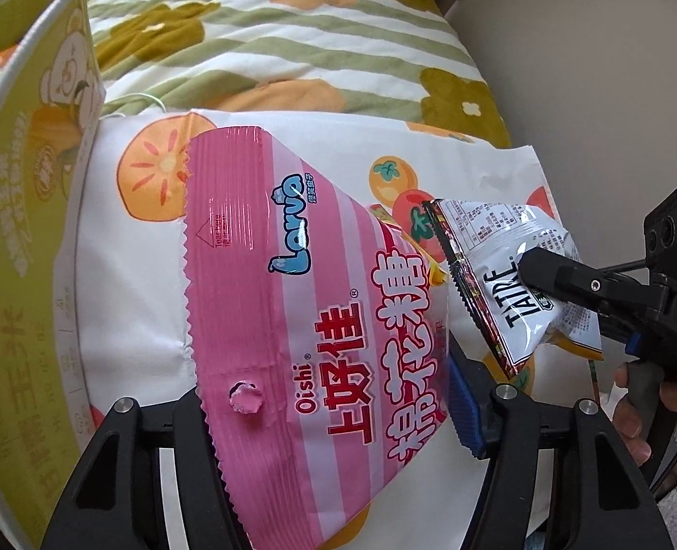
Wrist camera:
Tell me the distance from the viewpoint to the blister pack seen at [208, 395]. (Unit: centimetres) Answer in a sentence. I can't tell, because I don't see any blister pack.
Where in the image do you see a silver bag, and how far from the camera (in centimetres)? [497, 270], 11.3 centimeters
What's the depth of the green striped flowered quilt seen at [285, 42] in this frame in centimetres? Answer in a sentence. In this image, the depth of the green striped flowered quilt seen at [285, 42] is roughly 44.2 centimeters.
